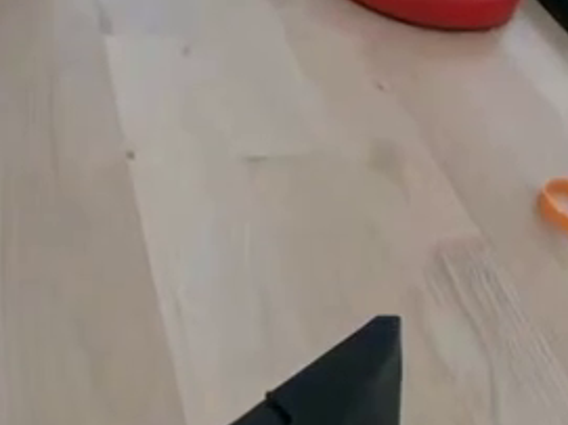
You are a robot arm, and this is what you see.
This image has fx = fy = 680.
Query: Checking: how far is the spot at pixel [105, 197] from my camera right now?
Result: 28.5 centimeters
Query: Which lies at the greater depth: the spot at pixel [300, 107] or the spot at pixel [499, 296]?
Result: the spot at pixel [300, 107]
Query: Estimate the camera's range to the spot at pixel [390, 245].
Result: 28.4 centimeters
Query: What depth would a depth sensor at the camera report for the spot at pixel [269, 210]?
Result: 29.1 centimeters
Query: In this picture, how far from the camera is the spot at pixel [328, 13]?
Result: 41.6 centimeters
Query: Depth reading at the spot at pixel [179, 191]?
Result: 29.3 centimeters
